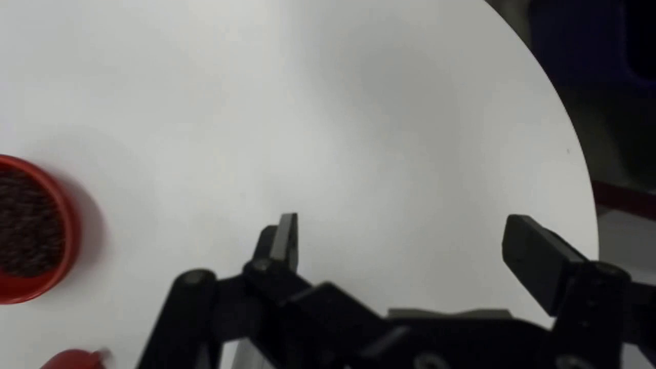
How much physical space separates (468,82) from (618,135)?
1.089m

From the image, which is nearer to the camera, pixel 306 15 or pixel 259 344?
pixel 259 344

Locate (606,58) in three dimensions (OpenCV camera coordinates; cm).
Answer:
(64.4, -29.6, 87.5)

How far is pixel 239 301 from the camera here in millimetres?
109

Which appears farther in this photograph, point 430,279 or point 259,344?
point 430,279

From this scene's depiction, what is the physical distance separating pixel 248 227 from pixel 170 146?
0.446 ft

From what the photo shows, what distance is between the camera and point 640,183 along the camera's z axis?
1.237 m

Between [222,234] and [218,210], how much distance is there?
3.2cm

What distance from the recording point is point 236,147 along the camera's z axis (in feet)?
1.505

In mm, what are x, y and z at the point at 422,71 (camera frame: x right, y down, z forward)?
(110, -135, 442)

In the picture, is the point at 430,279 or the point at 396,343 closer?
the point at 396,343

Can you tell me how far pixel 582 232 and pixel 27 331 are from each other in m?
0.731

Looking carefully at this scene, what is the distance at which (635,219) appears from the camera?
1.072 metres

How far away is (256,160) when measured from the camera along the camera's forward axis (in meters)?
0.461

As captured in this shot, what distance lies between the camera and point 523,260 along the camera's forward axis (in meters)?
0.147

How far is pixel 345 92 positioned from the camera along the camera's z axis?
17.61 inches

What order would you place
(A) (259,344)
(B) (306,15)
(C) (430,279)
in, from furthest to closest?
(C) (430,279), (B) (306,15), (A) (259,344)

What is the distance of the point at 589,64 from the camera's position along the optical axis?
92.7cm

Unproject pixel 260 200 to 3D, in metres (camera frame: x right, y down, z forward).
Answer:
(-0.085, 0.018, 0.469)

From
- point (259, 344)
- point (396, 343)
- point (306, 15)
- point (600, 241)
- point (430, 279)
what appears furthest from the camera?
point (600, 241)

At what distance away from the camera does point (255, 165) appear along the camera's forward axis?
1.515ft

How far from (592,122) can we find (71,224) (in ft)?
4.598

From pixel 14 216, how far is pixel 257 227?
0.293 metres
